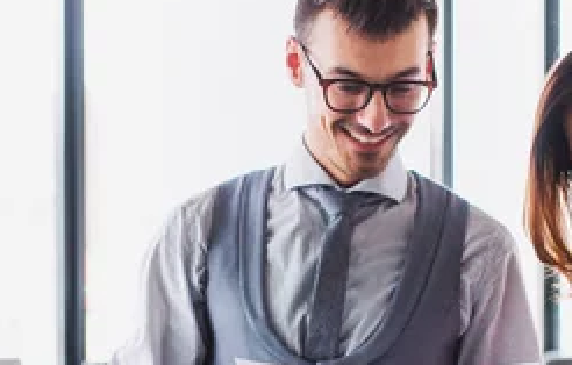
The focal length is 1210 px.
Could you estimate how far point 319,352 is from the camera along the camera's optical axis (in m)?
1.44

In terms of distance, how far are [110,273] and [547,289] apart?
2.14 meters

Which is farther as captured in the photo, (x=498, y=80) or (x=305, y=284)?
(x=498, y=80)

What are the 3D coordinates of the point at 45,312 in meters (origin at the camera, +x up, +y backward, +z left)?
(-0.59, -5.50, 1.07)

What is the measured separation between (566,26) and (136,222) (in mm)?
2355

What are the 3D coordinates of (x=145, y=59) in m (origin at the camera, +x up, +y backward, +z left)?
(0.56, -5.62, 0.63)

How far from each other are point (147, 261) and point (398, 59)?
41 centimetres

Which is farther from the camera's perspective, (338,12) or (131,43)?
(131,43)

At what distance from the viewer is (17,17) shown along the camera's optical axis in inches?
215

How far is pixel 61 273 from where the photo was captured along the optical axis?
5508mm

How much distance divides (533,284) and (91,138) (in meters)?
2.27

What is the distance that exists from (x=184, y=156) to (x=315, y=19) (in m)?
4.17

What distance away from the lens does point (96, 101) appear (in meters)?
5.57

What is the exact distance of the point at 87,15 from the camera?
18.3 ft

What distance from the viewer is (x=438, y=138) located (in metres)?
5.94

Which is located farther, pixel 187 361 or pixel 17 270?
pixel 17 270

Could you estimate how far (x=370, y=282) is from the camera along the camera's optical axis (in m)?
1.48

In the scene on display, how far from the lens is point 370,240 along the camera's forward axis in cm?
151

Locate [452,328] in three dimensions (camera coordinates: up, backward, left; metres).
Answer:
(-0.18, -1.47, -0.20)

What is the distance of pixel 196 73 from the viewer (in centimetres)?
563

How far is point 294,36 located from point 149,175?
4.15 m
